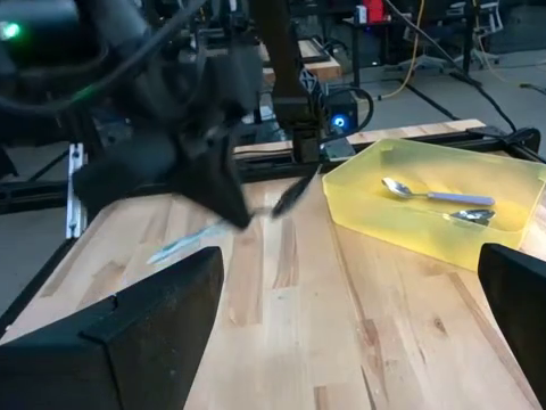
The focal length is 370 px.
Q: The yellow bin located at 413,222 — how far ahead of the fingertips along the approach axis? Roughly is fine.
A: Measured along the approach axis, the fingertips are short of the yellow bin located at 413,222 by 30 centimeters.
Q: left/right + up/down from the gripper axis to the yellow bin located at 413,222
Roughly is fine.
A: The alignment correction needed for the yellow bin located at 413,222 in the tool frame is 9 centimeters right and 12 centimeters down.
